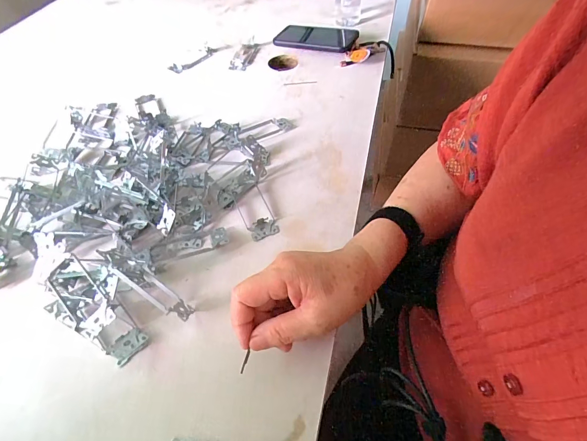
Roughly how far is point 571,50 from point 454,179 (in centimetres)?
15.7

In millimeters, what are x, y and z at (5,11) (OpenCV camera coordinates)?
(-1157, -839, 1300)

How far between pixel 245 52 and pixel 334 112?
0.838ft

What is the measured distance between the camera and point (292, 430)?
0.902 feet

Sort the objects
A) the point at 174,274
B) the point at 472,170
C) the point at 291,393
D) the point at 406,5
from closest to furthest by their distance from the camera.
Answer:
the point at 291,393
the point at 472,170
the point at 174,274
the point at 406,5

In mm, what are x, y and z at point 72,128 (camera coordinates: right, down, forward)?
(-340, -141, 498)

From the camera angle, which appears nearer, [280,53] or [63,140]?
[63,140]

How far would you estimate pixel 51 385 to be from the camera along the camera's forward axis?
0.308 metres

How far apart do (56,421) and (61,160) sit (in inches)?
13.78

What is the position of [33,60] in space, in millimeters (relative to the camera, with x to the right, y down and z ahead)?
(-667, -408, 829)

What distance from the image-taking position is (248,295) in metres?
0.272

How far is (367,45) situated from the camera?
617 millimetres

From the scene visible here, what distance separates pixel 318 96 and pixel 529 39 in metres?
0.361

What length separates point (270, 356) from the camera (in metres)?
0.306

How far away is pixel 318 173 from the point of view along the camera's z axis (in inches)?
17.88

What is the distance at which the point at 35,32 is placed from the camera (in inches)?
32.18

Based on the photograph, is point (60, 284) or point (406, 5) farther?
point (406, 5)

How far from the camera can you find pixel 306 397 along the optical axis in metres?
0.289

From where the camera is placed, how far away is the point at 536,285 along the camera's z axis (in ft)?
0.638

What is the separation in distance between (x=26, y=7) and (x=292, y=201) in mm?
1638

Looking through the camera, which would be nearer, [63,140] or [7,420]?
[7,420]

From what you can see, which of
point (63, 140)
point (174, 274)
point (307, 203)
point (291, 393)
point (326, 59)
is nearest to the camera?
point (291, 393)

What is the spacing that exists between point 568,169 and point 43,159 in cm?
59.5
